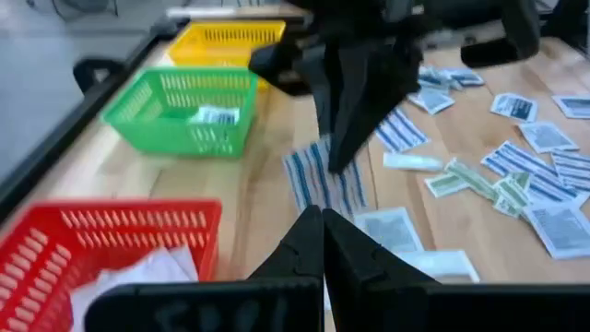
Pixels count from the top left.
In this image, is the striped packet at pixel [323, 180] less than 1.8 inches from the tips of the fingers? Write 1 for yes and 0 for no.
0
